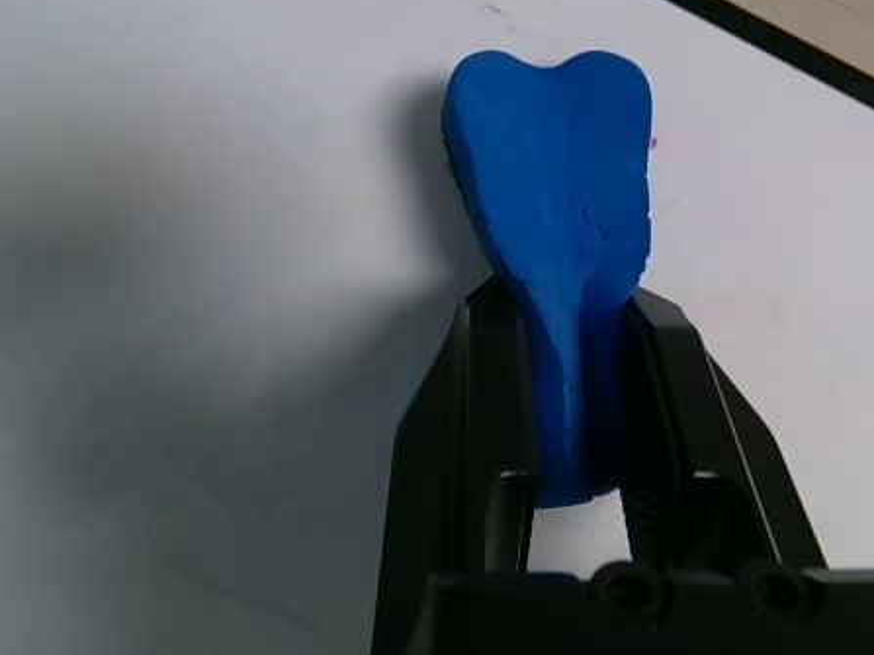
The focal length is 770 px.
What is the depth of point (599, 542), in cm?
14.8
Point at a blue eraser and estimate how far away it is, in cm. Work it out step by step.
Pixel: (552, 208)
Opposite edges: (547, 67), (547, 507)
Size in pixels = 507 − 67 = 440 px
Real size ≈ 7.3 cm
Depth = focal length × real size ÷ size in pixels = 770 × 7.3 ÷ 440 = 12.8 cm
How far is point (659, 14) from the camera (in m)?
0.176
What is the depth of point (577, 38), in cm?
17.3
